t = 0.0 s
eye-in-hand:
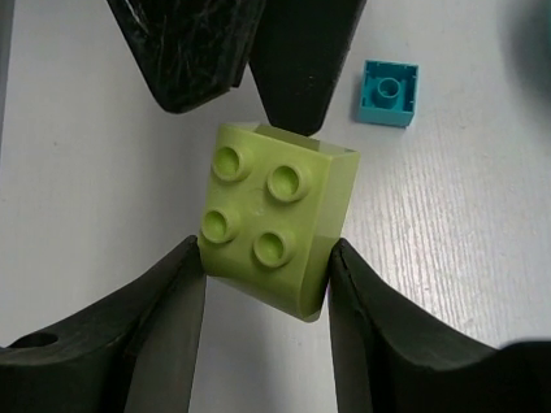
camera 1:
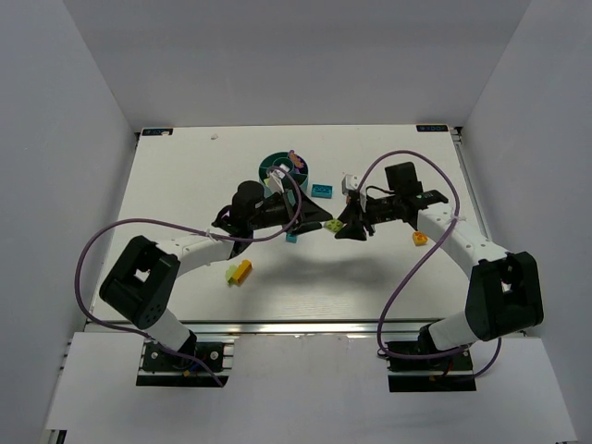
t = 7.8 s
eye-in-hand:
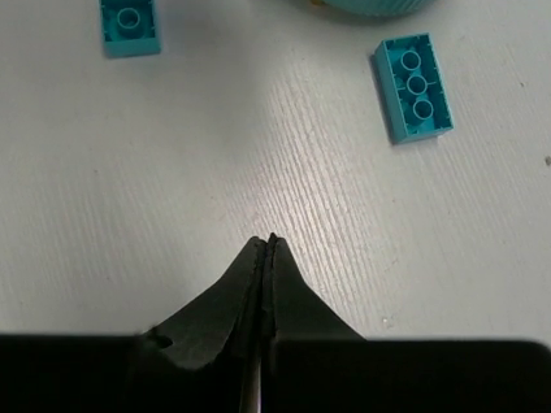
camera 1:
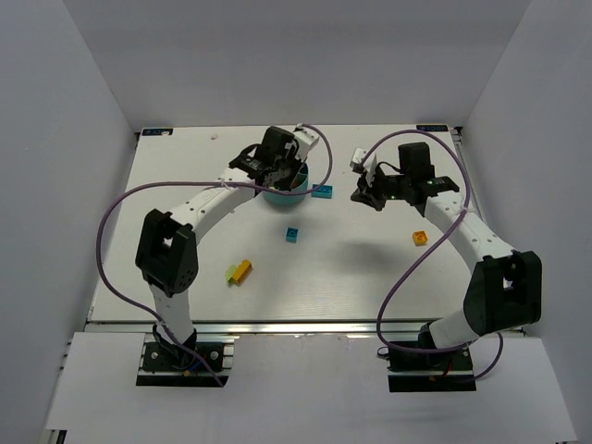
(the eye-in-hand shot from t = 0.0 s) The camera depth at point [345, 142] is 31.0 cm.
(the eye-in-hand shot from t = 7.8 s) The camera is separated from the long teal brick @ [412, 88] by 32.6 cm.
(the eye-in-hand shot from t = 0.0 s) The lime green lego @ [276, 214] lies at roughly 12.1 cm from the camera.
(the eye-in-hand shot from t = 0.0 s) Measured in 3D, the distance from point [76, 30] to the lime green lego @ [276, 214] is 29.0 cm.
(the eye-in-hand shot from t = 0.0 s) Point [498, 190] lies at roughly 29.6 cm from the camera.
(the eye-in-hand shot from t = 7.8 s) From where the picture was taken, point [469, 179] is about 33.3 cm away.
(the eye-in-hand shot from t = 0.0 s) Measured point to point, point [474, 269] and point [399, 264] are 4.3 cm apart.
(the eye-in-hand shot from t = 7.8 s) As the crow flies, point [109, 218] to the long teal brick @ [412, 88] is 20.7 cm.
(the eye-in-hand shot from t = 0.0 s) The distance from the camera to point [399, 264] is 29.1 cm.
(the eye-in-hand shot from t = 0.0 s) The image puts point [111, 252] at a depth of 30.7 cm.
